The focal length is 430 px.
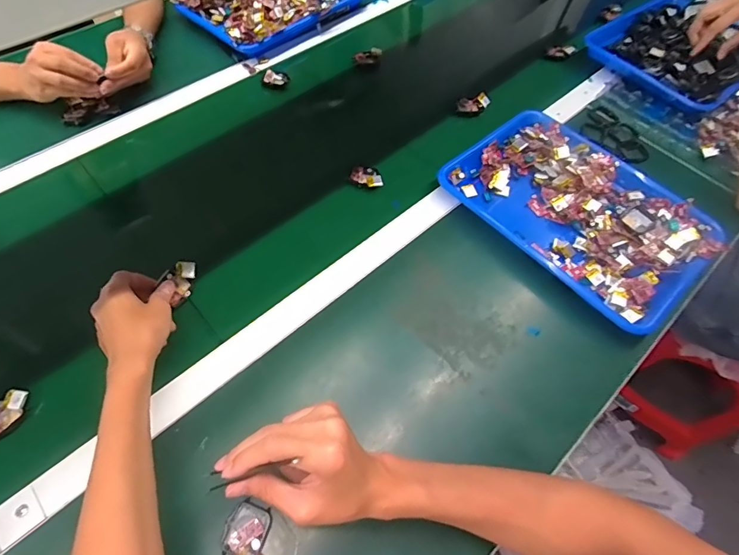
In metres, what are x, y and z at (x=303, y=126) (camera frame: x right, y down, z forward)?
(-0.270, -0.607, 1.696)

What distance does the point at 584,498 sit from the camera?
15.79 inches

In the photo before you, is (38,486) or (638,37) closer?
(38,486)

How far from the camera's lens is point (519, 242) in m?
0.58

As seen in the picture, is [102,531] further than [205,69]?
No

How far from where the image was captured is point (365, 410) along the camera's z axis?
46.2cm

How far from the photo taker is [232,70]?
2.445ft

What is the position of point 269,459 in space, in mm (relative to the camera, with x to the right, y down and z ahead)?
(-76, 137, 316)

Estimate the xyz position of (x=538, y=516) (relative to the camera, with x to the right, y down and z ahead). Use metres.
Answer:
(0.147, 0.211, 0.391)

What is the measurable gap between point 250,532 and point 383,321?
0.843 feet

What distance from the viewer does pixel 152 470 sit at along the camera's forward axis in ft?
1.12

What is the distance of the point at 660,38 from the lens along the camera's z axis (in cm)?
83.6

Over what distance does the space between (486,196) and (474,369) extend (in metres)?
0.26

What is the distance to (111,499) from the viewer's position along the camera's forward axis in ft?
0.98

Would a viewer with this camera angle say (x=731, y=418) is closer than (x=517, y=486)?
No

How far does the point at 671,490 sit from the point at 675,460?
0.28 metres

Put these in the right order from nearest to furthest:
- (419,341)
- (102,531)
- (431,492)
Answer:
(102,531) < (431,492) < (419,341)

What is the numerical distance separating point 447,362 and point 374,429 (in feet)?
0.38

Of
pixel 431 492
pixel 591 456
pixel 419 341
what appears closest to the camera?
pixel 431 492

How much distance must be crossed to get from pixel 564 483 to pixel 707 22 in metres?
0.82

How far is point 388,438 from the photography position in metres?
0.45

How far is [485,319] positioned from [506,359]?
5.3 centimetres

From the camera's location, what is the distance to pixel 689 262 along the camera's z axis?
59.0 cm
